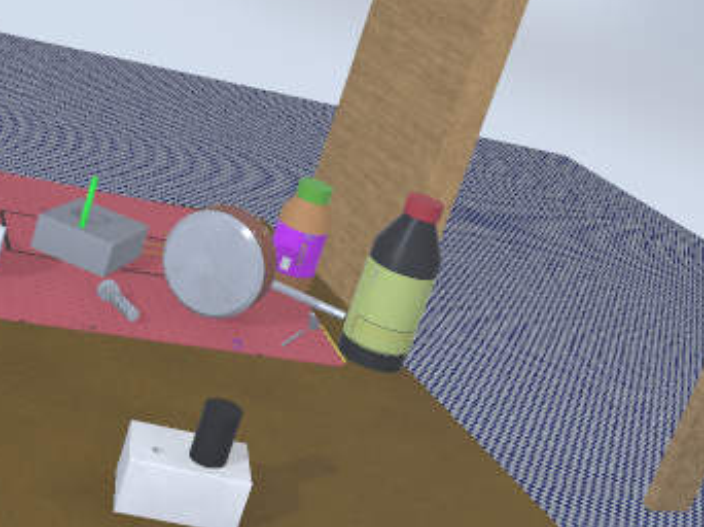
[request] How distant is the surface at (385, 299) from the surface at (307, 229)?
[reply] Approximately 5.1 inches
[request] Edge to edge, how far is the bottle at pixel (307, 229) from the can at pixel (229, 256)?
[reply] Approximately 3.5 inches
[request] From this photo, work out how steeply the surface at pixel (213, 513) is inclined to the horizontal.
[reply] Approximately 90°
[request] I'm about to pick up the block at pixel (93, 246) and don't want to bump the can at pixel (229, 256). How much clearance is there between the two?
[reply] Approximately 1.5 inches
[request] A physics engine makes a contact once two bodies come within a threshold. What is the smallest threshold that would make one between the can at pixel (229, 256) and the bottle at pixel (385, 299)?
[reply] Approximately 2.6 inches
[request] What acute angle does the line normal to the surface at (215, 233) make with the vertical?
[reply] Approximately 90°
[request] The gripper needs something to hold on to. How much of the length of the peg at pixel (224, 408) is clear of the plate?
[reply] Approximately 1.3 inches
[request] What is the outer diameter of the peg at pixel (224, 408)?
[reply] Approximately 0.9 inches
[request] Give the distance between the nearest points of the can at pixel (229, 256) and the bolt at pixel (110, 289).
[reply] Approximately 1.7 inches
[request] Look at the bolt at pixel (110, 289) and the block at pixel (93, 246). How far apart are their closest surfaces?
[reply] Approximately 1.4 inches
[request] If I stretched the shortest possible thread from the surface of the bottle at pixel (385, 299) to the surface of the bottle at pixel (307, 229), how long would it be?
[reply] Approximately 3.2 inches
